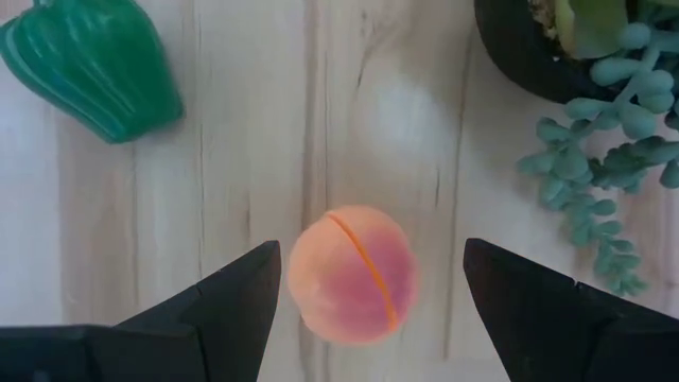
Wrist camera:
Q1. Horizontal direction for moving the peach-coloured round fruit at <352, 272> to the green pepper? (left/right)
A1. left

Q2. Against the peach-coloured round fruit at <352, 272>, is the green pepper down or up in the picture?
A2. up

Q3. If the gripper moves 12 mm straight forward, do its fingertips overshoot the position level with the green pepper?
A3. no

